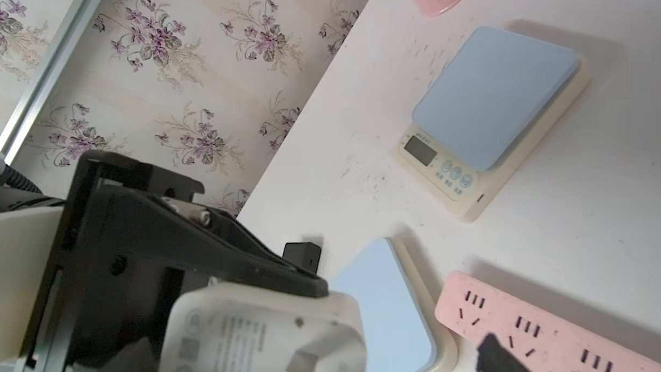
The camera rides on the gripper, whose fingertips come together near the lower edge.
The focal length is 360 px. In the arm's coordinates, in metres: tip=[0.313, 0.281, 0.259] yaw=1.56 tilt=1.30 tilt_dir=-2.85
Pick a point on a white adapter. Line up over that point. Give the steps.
White adapter: pixel (264, 371)
Going straight down, the gripper lands at: (320, 369)
Gap right in the picture ≈ -0.012 m
Gap up in the picture ≈ 0.000 m
Picture right, in the arm's axes = (cos(yaw), sin(yaw)) = (cos(1.56), sin(1.56)) = (0.011, 1.000)
Picture up, in the arm's axes = (-sin(yaw), cos(yaw)) = (-1.000, 0.011)
Move = gap right · picture right + gap up · picture up = -0.012 · (0.011, 1.000) + 0.000 · (-1.000, 0.011) = (0.000, -0.012) m
New position = tip + move = (0.313, 0.281) + (0.000, -0.012) = (0.313, 0.269) m
Length of the move = √(0.000² + (-0.012)²) = 0.012 m
Lined up already (within 0.02 m)? 0.012 < 0.02, so yes
